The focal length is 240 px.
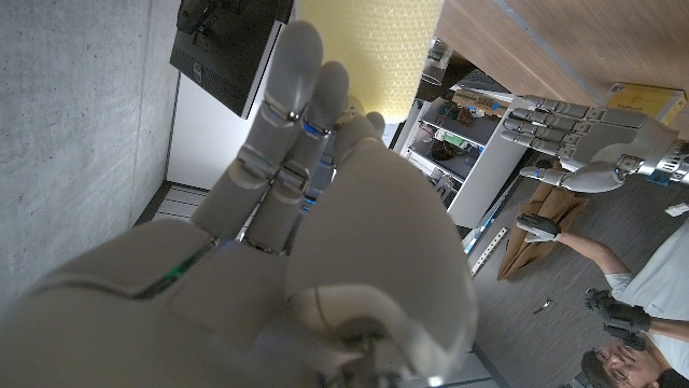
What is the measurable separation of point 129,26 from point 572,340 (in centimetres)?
286.8

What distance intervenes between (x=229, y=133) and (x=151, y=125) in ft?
2.314

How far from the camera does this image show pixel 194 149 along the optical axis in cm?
220.8

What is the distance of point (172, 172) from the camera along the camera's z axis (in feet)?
7.335

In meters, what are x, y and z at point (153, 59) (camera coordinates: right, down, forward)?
(-1.075, -0.746, 1.378)

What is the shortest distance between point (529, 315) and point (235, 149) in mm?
2737

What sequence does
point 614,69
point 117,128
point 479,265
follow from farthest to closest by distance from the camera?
1. point 479,265
2. point 117,128
3. point 614,69

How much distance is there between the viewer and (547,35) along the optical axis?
435 millimetres

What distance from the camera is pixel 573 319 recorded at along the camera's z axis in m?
1.529

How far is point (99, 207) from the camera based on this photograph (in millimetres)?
1124

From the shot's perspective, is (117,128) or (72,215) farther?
(117,128)

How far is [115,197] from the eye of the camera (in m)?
1.279

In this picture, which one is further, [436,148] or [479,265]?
[436,148]

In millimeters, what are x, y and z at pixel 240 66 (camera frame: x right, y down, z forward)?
(-337, -420, 812)

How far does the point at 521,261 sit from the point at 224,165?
2625 millimetres

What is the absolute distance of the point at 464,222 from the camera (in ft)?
6.865

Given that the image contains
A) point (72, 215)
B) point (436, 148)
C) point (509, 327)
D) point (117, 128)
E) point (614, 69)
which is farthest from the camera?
point (436, 148)

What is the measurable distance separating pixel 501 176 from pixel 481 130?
385 millimetres

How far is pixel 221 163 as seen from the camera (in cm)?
232.2

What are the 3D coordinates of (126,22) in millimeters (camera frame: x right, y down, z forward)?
(-903, -695, 1011)

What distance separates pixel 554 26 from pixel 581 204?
1746 millimetres

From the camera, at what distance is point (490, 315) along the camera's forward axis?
192.8 cm
